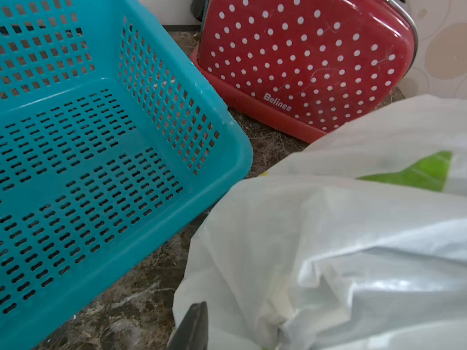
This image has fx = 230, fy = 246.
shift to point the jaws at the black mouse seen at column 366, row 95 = not in this picture
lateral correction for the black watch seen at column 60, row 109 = not in the image
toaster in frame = true
